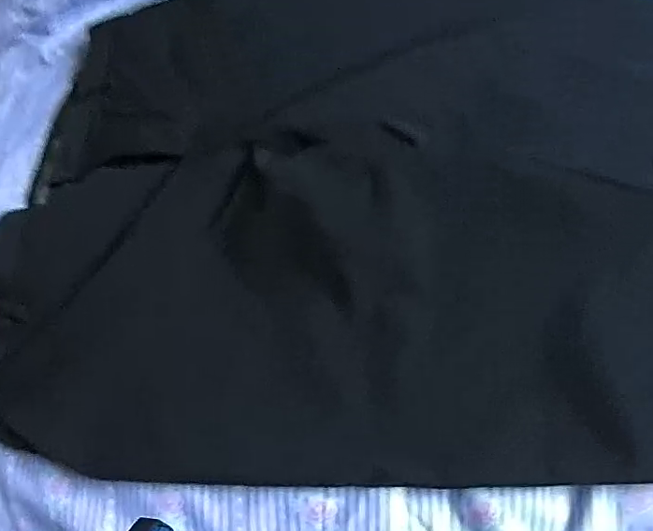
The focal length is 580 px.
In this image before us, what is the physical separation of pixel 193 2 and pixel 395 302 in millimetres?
391

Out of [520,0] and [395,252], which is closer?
[395,252]

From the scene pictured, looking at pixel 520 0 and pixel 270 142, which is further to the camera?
pixel 520 0

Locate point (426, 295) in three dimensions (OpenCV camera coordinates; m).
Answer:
(0.061, 0.018, 0.349)

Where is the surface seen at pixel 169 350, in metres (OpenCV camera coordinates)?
(-0.104, 0.053, 0.368)

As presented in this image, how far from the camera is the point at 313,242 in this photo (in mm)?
370

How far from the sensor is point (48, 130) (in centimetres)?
53.5

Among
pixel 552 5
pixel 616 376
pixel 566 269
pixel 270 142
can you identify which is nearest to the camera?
pixel 616 376

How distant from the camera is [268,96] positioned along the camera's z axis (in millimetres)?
448

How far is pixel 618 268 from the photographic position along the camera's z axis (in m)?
0.327

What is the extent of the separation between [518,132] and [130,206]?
11.27 inches

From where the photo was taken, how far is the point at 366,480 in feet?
1.043

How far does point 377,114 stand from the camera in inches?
16.22

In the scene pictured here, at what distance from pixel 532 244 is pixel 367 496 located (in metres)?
0.185

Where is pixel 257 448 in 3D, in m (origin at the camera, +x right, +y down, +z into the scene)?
(-0.044, 0.109, 0.338)

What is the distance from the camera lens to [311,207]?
37.4 cm

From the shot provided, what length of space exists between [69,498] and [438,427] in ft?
0.880

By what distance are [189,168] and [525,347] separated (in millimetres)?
265

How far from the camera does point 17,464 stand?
0.386 m

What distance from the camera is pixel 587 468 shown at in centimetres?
28.8

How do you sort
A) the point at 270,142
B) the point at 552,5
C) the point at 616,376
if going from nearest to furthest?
1. the point at 616,376
2. the point at 270,142
3. the point at 552,5

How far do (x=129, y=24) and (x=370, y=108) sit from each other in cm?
30.8

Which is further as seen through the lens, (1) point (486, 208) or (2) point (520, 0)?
(2) point (520, 0)
